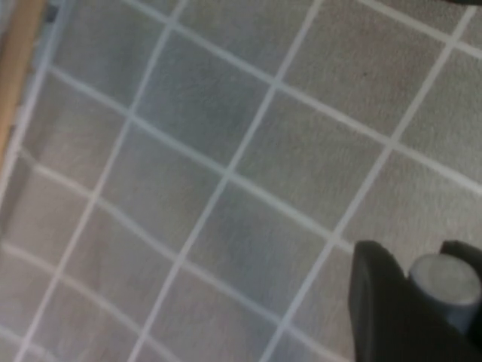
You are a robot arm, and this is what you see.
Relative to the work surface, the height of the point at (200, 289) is 0 millimeters.
